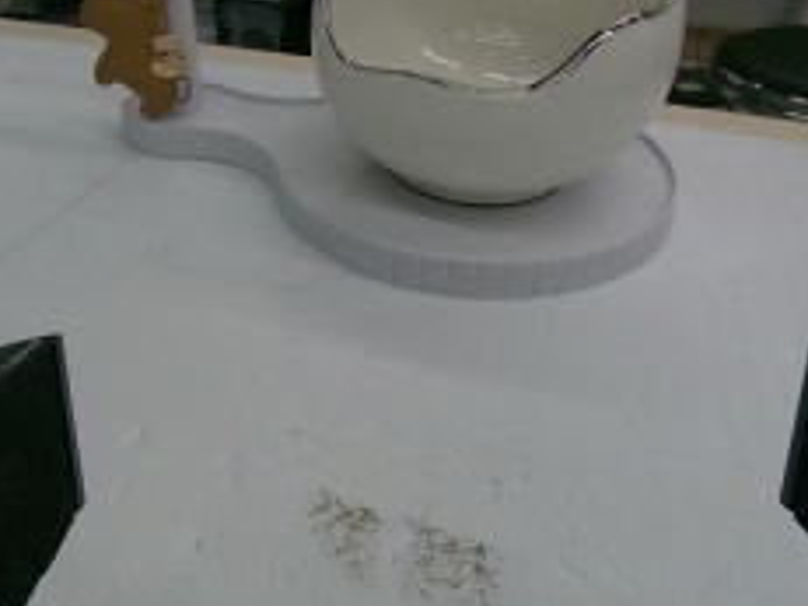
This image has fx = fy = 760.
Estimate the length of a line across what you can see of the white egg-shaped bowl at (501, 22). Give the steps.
True size: about 12.3 cm
Opposite edges: (316, 61), (676, 61)
Apparent size = 676 - 316 = 360 px
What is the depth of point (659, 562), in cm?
18.6
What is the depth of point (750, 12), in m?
1.664
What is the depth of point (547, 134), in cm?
24.7
